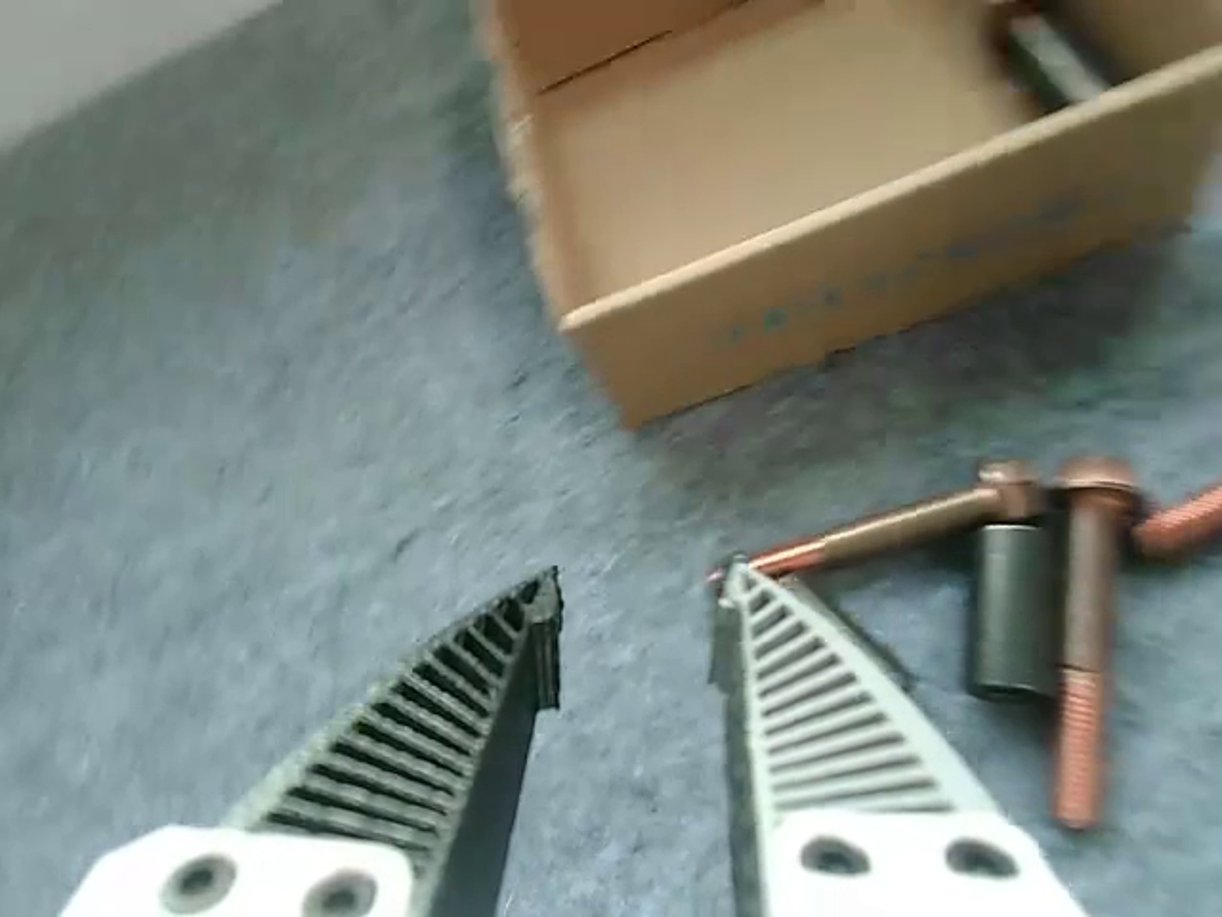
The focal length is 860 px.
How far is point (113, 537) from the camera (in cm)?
28.8
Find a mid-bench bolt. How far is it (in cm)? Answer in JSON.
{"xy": [883, 537], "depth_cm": 19.4}
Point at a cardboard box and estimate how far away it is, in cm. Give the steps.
Location: (860, 308)
Edge pixels: (524, 213), (1184, 213)
Size in pixels = 1184 − 524 = 660 px
Actual size ≈ 16.1 cm
Distance from the camera = focal length × actual size ÷ size in pixels = 860 × 16.1 ÷ 660 = 21.0 cm
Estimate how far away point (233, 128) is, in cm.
37.0
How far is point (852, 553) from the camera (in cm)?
19.7
